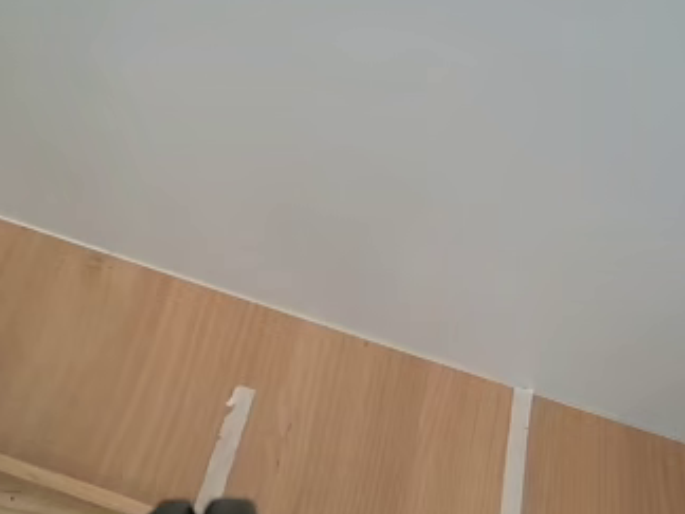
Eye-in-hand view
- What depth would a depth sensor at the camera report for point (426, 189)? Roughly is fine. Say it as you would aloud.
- Forty centimetres.
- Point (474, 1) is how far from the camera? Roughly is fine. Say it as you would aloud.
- Thirty-two centimetres.
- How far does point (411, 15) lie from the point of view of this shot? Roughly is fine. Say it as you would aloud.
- Thirty-three centimetres.
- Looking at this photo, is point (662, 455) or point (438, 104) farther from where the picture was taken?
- Point (662, 455).
